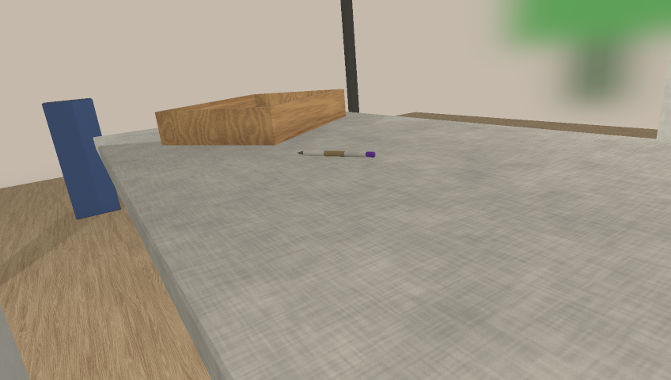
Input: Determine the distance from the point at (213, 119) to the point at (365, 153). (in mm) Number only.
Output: 304
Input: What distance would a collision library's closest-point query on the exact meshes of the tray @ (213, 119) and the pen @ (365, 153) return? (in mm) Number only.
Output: 99
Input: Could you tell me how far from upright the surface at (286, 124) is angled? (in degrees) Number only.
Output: 0
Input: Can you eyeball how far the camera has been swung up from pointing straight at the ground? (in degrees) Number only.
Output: 72
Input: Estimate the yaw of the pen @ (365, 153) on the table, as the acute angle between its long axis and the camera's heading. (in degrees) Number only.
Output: 63
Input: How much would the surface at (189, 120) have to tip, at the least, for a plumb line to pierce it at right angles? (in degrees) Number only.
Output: 90
